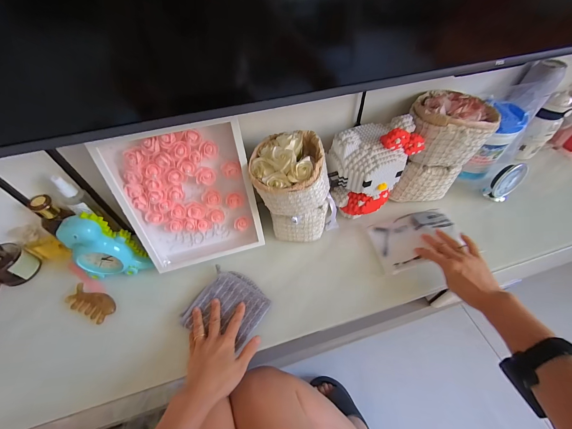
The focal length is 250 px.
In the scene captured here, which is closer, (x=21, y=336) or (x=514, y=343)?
(x=514, y=343)

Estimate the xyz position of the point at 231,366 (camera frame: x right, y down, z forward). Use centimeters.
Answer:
(-7.8, 21.7, 35.9)

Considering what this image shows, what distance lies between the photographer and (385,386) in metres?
0.82

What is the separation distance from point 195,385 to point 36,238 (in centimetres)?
44.2

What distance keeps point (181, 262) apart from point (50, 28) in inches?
27.46

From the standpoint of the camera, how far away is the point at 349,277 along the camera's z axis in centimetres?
50.0

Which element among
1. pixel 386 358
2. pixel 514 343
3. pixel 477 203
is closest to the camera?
pixel 514 343

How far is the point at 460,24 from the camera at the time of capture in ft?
4.98

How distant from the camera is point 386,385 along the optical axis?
82.2 cm

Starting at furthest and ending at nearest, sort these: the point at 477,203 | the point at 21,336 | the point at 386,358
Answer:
the point at 386,358 → the point at 477,203 → the point at 21,336

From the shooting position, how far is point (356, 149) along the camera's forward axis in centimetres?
44.8

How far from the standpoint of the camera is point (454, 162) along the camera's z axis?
0.51 meters

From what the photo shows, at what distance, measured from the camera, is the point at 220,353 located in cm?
37.5

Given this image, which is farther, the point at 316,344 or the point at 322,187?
the point at 316,344

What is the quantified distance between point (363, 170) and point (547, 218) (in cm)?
70.0

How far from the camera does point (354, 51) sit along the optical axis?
2037 millimetres

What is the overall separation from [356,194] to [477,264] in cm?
23.9

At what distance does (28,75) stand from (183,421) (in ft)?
2.72

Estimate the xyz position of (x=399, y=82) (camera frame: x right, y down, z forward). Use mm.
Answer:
(169, -197, 374)

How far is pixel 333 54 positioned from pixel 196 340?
7.771 feet

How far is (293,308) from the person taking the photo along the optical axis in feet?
1.55

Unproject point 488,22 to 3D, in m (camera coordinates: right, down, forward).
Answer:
(1.157, -1.095, 1.432)

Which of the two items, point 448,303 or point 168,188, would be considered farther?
point 448,303
